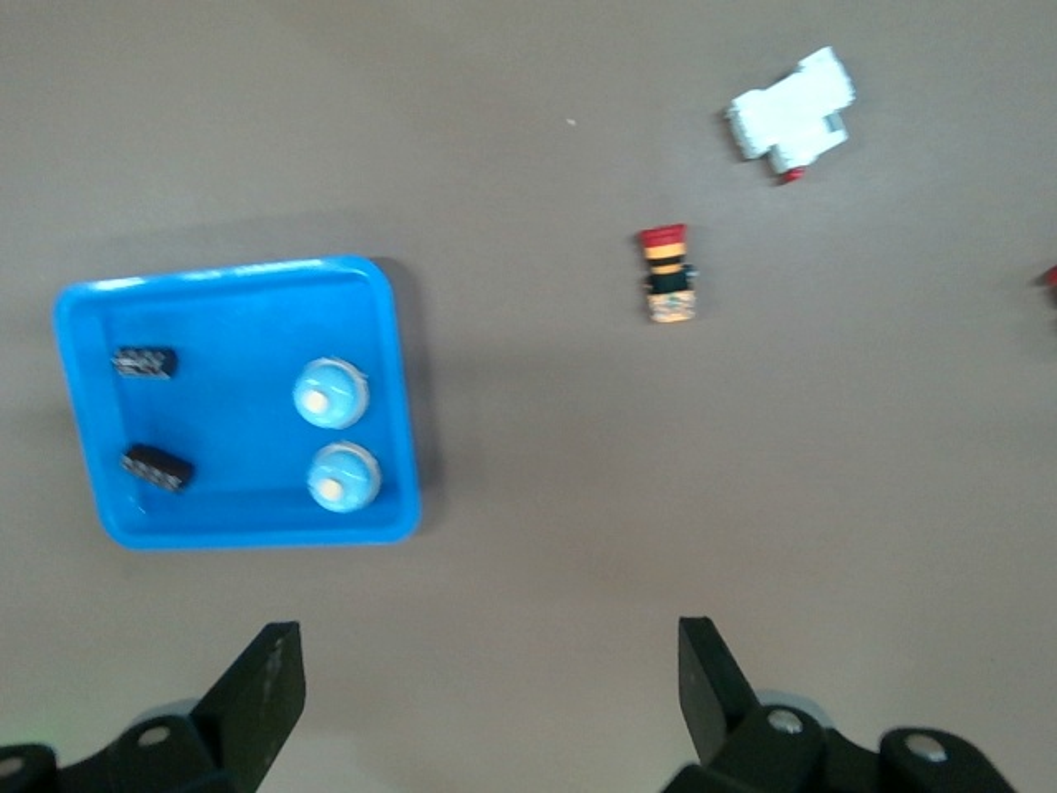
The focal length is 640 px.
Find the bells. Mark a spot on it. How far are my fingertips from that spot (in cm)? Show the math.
Where the fingertips would meet: at (490, 631), depth ≈ 16.4 cm
Bells: at (326, 392), depth ≈ 55.9 cm
Ahead = object depth - fingertip depth = 55.9 - 16.4 = 39.5 cm
Right of the fingertips ≈ -16.9 cm
Down from the fingertips ≈ -6.6 cm
Distance = sqrt(ahead^2 + right^2 + down^2) = sqrt(39.5^2 + (-16.9)^2 + (-6.6)^2) = 43.5 cm
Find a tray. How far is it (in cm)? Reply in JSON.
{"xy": [230, 413], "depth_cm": 61.9}
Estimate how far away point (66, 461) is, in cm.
65.8
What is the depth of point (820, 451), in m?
0.554
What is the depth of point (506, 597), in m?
0.624
